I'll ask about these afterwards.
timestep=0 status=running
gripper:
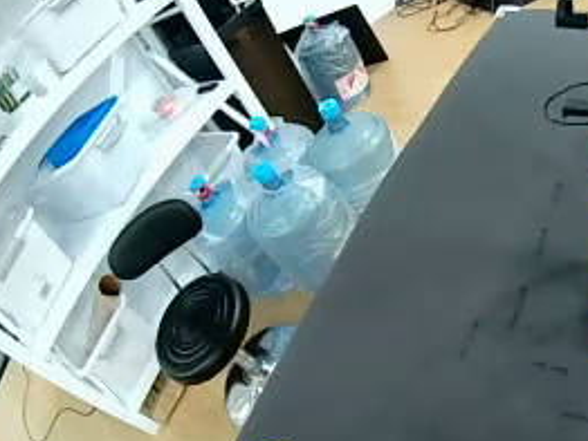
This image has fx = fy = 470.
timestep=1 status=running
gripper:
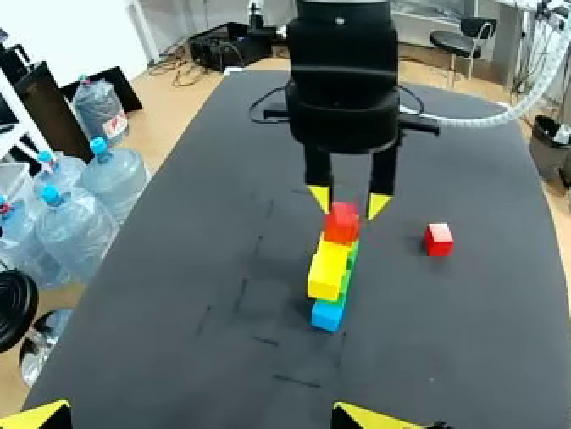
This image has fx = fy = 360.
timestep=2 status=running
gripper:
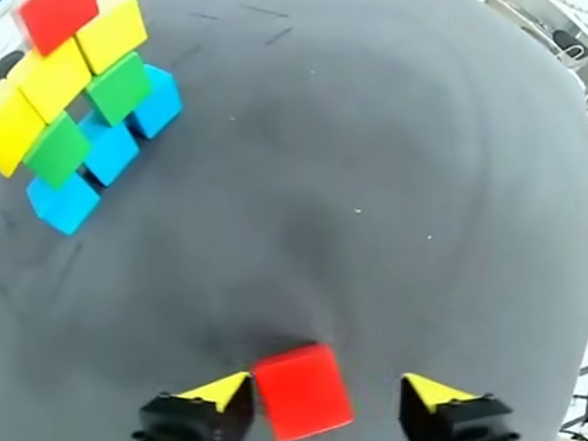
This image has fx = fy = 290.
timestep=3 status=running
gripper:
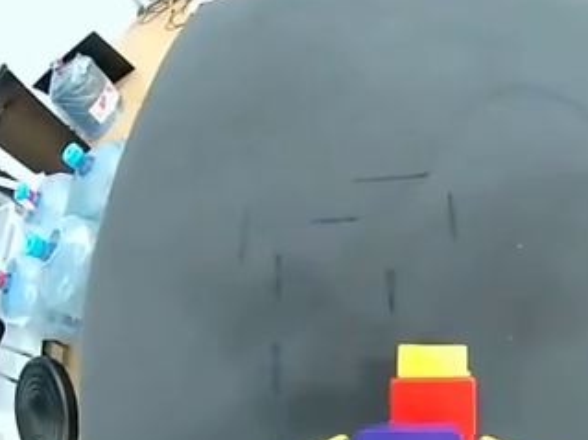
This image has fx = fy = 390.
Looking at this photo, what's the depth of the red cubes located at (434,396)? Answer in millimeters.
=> 118 millimeters
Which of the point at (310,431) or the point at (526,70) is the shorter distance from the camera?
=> the point at (310,431)
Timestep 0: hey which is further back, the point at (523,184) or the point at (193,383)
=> the point at (193,383)
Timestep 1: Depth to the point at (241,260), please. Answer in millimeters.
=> 454 millimeters
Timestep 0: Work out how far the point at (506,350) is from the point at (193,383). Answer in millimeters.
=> 919 millimeters
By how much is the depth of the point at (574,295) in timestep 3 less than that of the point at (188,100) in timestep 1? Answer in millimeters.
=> 1991 millimeters
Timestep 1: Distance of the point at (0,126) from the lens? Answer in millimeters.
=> 1213 millimeters
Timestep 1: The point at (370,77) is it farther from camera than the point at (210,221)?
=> nope
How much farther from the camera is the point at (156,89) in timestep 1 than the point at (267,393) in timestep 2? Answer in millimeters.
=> 2301 millimeters
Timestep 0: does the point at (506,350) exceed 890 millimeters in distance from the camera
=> nope
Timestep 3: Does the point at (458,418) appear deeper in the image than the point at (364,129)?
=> nope
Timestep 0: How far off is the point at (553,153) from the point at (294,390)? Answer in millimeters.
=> 384 millimeters
